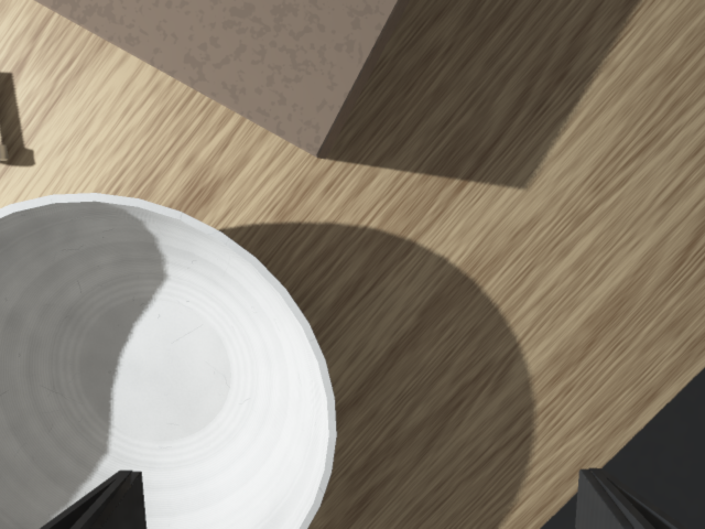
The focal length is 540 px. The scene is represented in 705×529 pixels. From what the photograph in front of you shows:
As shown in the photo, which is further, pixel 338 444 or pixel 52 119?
pixel 338 444

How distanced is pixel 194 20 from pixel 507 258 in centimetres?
16.9

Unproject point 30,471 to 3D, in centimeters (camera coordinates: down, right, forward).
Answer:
(9.8, -15.2, 25.4)

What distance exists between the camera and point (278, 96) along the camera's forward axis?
189 mm

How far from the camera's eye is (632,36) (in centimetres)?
23.9

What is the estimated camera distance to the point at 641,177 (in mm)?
251

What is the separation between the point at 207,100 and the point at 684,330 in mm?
253

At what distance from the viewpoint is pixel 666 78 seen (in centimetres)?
24.2

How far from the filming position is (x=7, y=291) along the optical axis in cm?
23.6

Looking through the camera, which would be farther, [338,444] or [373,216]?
[338,444]

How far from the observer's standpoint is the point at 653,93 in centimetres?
24.4

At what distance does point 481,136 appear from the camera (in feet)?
0.812

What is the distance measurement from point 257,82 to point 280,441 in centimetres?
16.0

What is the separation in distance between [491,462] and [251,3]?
238 mm

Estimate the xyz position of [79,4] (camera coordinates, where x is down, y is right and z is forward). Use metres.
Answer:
(-0.089, -0.093, 0.184)

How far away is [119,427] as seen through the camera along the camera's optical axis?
270mm

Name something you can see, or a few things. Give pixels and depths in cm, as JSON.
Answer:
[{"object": "bowl", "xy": [102, 373], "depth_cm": 26.5}]
